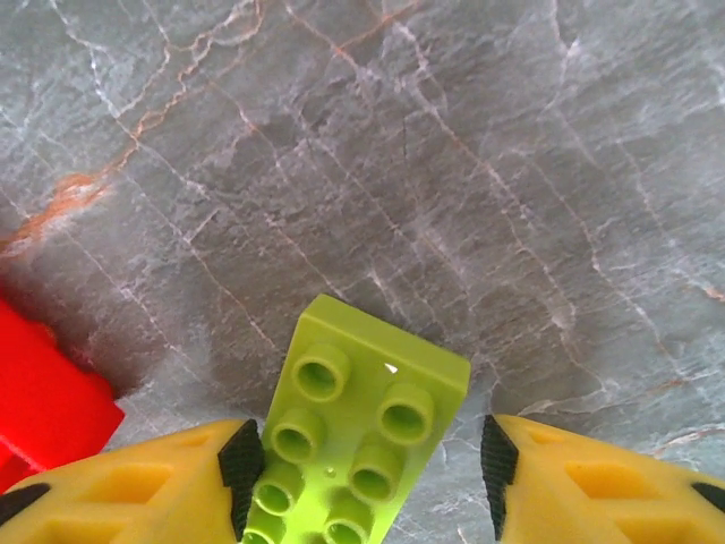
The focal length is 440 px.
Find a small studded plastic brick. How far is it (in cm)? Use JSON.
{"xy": [368, 396], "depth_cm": 8.1}
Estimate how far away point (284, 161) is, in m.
0.076
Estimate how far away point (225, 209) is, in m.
0.080
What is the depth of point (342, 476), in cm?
8.9
